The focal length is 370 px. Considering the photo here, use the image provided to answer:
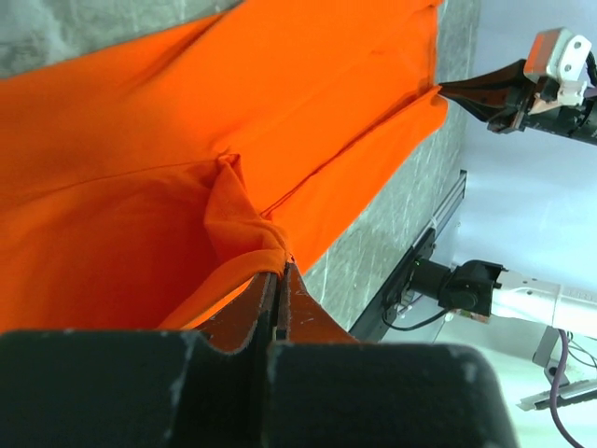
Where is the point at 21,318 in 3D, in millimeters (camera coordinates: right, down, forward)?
(-133, 45, 174)

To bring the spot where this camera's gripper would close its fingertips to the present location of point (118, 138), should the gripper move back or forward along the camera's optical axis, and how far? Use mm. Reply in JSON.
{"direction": "forward", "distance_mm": 36}

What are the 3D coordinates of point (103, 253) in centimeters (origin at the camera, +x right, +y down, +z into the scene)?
(-10.7, 1.5, 20.0)

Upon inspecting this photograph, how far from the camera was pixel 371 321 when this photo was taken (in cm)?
59.8

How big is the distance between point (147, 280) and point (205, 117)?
0.349 ft

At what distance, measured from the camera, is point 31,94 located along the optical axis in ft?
0.504

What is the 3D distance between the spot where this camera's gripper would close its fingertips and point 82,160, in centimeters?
11.3

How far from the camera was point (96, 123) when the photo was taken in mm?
175

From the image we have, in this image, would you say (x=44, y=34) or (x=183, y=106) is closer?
(x=44, y=34)

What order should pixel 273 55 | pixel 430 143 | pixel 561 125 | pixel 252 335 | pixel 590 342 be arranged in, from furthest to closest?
pixel 590 342 > pixel 430 143 > pixel 561 125 > pixel 273 55 > pixel 252 335

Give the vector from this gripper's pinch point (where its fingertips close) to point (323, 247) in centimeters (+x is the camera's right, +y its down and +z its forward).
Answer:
(3.3, 0.4, 22.8)

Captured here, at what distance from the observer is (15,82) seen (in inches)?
5.89

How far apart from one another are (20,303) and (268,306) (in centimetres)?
14.6

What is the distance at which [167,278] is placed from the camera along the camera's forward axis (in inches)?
9.16

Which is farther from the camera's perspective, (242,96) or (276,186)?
(276,186)

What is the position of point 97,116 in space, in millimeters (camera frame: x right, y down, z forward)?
(-96, -53, 174)

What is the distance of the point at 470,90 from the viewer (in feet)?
1.459

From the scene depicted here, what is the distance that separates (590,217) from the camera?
0.698 meters

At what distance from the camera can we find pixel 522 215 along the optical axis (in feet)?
2.562

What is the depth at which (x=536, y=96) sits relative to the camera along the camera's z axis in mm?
347

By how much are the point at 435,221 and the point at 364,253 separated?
29.6 centimetres

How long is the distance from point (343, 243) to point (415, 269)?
0.269 metres

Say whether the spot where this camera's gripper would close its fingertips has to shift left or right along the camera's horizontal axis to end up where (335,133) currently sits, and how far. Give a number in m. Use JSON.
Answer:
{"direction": "right", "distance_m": 0.042}

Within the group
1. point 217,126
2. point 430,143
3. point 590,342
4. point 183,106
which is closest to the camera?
point 183,106

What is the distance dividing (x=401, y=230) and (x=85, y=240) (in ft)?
1.590

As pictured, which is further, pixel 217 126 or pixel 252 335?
pixel 217 126

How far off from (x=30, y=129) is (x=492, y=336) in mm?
1225
